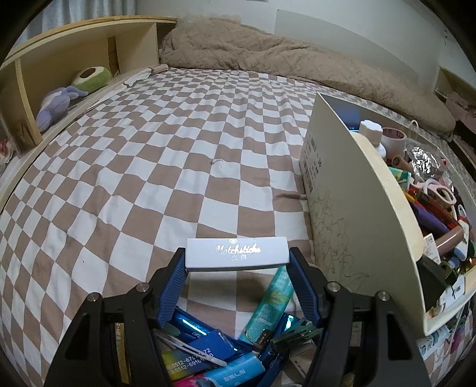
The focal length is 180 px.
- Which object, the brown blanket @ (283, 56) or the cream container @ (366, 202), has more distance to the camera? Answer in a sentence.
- From the camera's viewpoint, the farther of the brown blanket @ (283, 56) and the cream container @ (366, 202) is the brown blanket.
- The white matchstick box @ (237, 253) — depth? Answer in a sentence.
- In this image, the depth of the white matchstick box @ (237, 253) is roughly 10.4 centimetres.
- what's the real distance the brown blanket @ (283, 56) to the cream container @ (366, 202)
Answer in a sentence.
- Going straight from the brown blanket @ (283, 56) to the cream container @ (366, 202) covers 86.1 centimetres.
